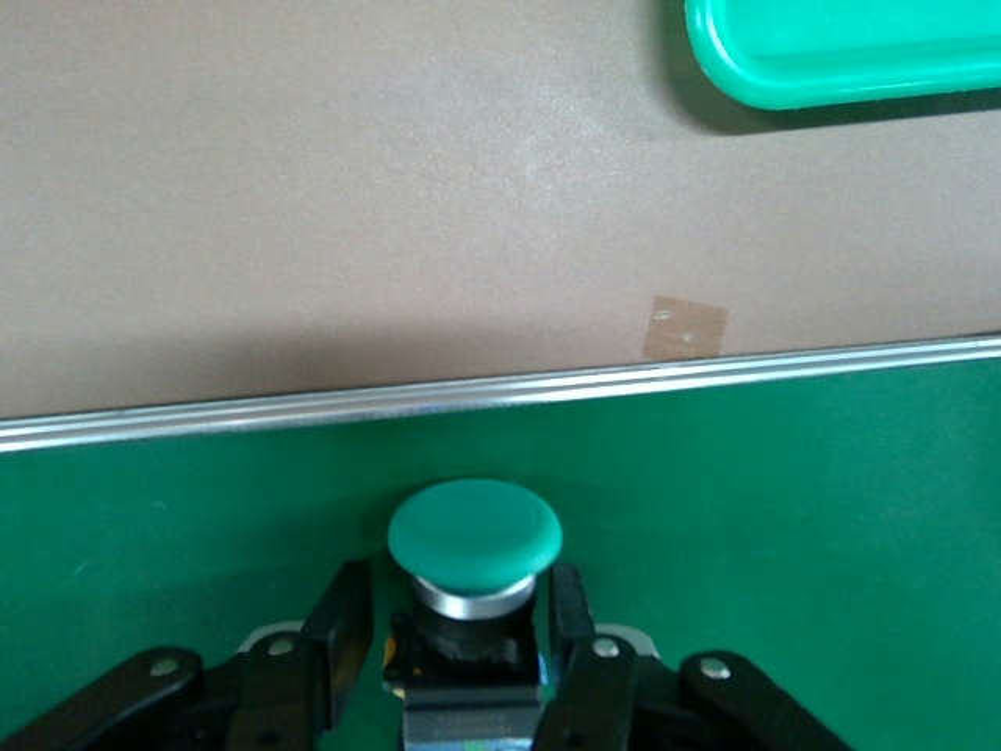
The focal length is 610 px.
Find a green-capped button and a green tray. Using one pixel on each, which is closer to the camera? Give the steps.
Green-capped button: at (466, 535), depth ≈ 13.7 cm
Green tray: at (773, 53), depth ≈ 20.5 cm
Comparison: 13.7 < 20.5
Closer to the camera: green-capped button
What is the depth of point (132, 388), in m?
0.21
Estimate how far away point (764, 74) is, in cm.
18.6
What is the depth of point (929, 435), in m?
0.17
